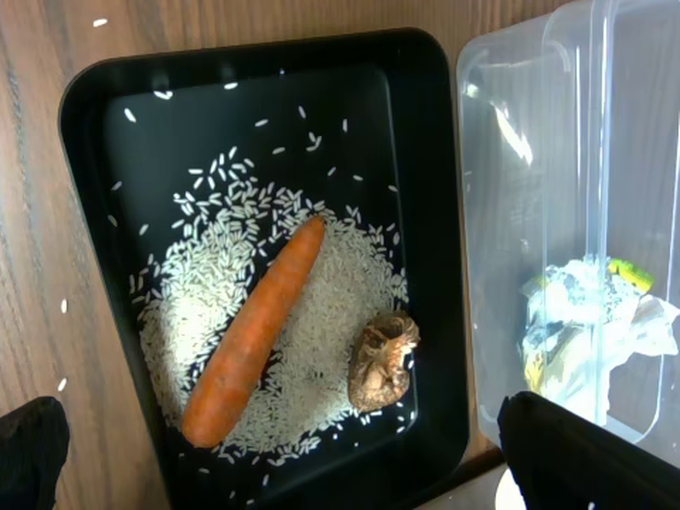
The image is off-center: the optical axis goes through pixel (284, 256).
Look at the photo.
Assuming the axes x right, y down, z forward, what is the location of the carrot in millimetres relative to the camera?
(-29, 64, 231)
